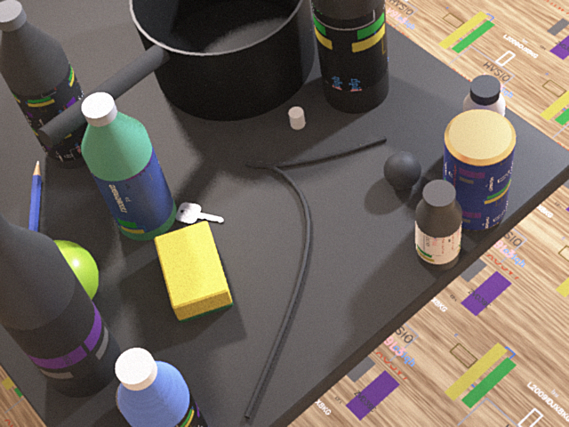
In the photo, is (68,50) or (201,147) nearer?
(201,147)

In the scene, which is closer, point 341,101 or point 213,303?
point 213,303

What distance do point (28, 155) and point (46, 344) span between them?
13.45 inches

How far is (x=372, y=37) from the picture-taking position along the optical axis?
0.981 metres

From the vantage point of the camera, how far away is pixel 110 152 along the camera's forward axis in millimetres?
897

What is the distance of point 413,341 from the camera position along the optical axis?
5.243 ft

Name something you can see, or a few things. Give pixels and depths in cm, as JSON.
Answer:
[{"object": "bottle", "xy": [154, 393], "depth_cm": 74.7}, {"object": "can", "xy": [479, 165], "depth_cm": 87.2}]

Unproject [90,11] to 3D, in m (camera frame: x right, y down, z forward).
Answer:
(-0.250, -0.261, 1.218)

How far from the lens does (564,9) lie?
196.3 centimetres

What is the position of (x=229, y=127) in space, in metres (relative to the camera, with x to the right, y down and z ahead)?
(-0.063, -0.098, 1.084)

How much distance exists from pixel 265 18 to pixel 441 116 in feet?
0.864

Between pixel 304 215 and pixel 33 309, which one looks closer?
pixel 33 309

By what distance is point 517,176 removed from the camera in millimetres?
1000

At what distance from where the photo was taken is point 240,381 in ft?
2.990

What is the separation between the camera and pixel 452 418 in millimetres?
1516

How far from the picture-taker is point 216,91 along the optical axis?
1043mm

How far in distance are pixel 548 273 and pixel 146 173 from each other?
93.1 cm

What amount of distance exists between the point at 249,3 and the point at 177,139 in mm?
219
